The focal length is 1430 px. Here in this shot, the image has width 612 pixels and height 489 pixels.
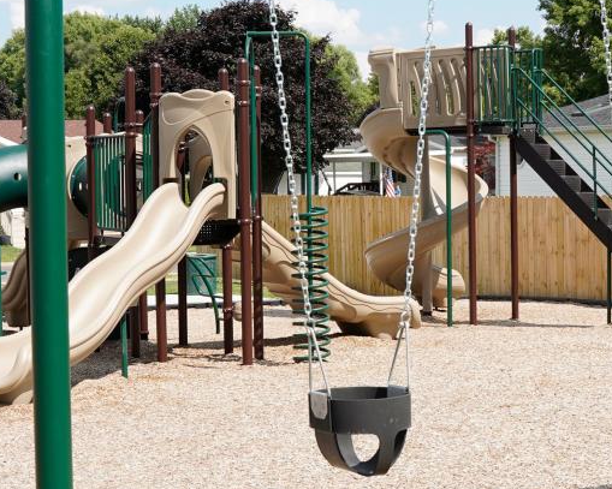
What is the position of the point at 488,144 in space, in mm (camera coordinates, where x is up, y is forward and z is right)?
(1387, 19992, 2549)

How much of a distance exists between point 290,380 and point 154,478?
488cm

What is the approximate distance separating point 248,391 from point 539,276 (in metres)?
11.3

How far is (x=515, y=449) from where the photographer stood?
9.52m

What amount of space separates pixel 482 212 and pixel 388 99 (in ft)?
15.7

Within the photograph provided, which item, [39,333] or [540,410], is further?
[540,410]

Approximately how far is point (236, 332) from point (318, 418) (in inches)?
557

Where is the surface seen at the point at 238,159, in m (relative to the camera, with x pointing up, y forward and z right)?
(0.89, 15.06, -0.71)

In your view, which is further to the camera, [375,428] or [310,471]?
[310,471]

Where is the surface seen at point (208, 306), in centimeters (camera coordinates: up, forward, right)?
(-99, 2251, -154)

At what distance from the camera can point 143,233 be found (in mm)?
13839

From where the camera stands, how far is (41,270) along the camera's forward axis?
3.74 m

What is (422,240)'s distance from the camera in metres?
19.5

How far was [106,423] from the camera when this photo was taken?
1120 centimetres

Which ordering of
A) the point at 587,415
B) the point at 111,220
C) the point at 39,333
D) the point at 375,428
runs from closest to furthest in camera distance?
the point at 39,333, the point at 375,428, the point at 587,415, the point at 111,220

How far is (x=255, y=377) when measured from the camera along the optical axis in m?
13.8

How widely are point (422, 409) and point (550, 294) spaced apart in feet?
39.2

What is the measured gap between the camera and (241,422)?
11.0 m

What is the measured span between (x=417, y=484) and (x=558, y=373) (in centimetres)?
547

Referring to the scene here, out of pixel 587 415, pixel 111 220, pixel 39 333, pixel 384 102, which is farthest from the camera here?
pixel 384 102

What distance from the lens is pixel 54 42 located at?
3.79 meters

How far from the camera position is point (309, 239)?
1421cm

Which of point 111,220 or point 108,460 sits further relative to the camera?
point 111,220
